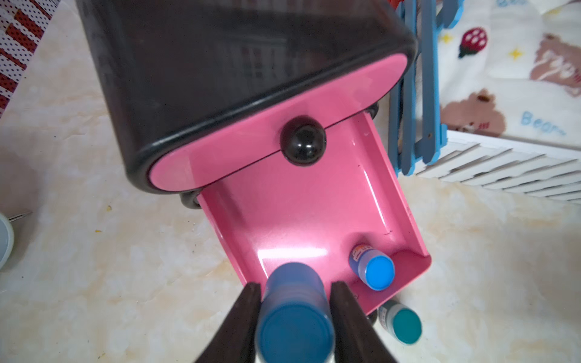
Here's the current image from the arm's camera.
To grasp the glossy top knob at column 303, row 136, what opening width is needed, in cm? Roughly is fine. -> 3
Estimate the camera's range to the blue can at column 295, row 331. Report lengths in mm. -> 70
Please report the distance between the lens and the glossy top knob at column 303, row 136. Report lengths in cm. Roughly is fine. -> 12
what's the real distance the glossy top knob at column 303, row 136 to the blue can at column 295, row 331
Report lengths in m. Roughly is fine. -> 0.09
